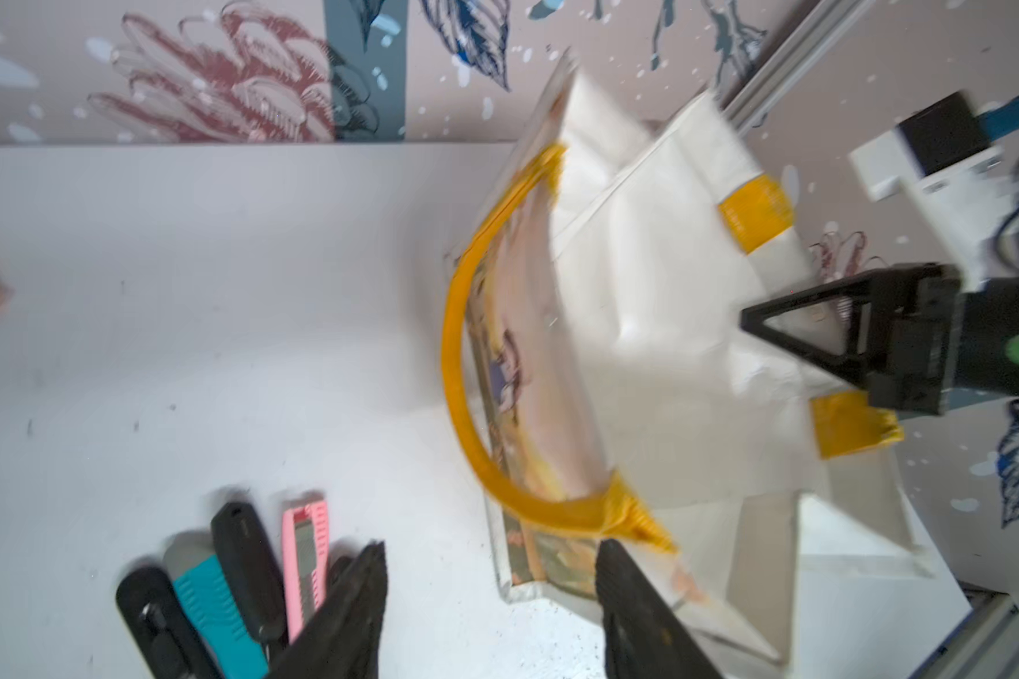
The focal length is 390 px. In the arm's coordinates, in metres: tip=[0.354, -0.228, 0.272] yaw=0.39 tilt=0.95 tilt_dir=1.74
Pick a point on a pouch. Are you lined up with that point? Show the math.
Pouch: at (655, 299)
Where the gripper would land, going straight down: (391, 543)
Offset right in the picture ≈ 0.144 m
Offset up in the picture ≈ 0.140 m
Picture right, in the arm's axes = (cos(yaw), sin(yaw)) = (cos(0.39), sin(0.39)) = (0.925, 0.380)
Picture up, in the arm's axes = (-sin(yaw), cos(yaw)) = (-0.380, 0.925)
Move = offset right × picture right + offset up × picture up = 0.144 × (0.925, 0.380) + 0.140 × (-0.380, 0.925) = (0.080, 0.184) m
Target = tip + move = (0.354, -0.228) + (0.080, 0.184) = (0.434, -0.044) m
Length of the move = √(0.080² + 0.184²) = 0.201 m
Lined up (within 0.02 m)? 0.201 ≥ 0.02, so no
